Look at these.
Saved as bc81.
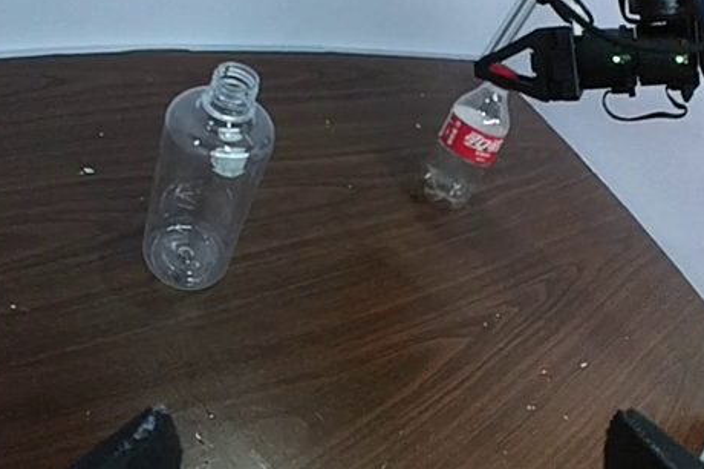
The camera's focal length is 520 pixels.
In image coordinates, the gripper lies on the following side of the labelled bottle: right.
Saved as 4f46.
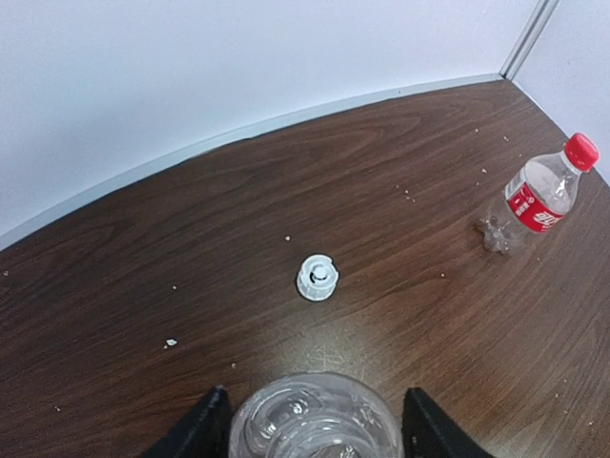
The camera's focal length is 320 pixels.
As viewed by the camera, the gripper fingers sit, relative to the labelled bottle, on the left.
